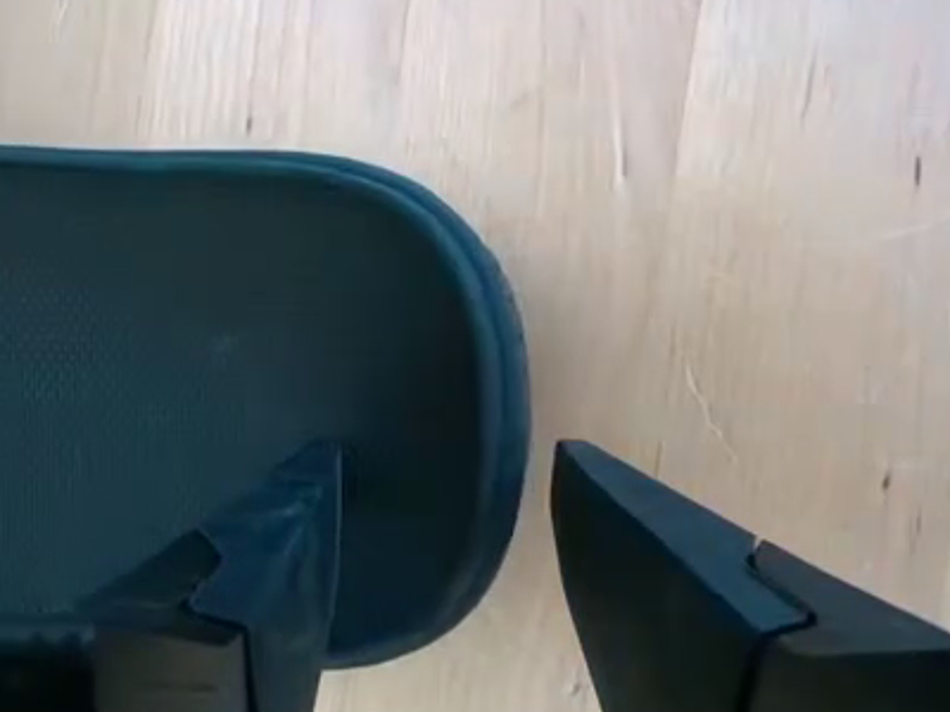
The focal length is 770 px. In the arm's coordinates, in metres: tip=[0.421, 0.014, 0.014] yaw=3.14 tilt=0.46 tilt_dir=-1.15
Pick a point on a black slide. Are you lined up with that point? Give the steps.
Black slide: at (29, 316)
Where the gripper would land: (441, 476)
Error right in the image: about -0.065 m
Error up in the image: about 0.025 m
Image right, in the arm's axes = (cos(yaw), sin(yaw)) = (cos(3.14), sin(3.14)) = (-1.000, 0.002)
Image up, in the arm's axes = (-sin(yaw), cos(yaw)) = (-0.002, -1.000)
Move = error right * image right + error up * image up = -0.065 * (-1.000, 0.002) + 0.025 * (-0.002, -1.000) = (0.065, -0.025) m
Target = tip + move = (0.421, 0.014) + (0.065, -0.025) = (0.486, -0.011) m
Distance to move = sqrt(0.065^2 + (-0.025)^2) = 0.070 m
Lined up (within 0.02 m)? 0.070 >= 0.02, so no
